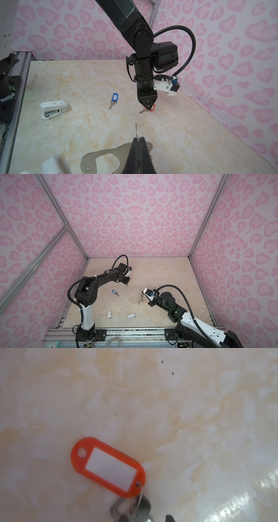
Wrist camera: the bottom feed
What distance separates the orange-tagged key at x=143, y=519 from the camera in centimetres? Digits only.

11.9

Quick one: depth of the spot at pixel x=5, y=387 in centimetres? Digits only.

11.3

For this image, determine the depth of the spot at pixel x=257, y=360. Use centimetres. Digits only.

10.9

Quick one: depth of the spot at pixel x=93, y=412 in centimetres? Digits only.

11.3

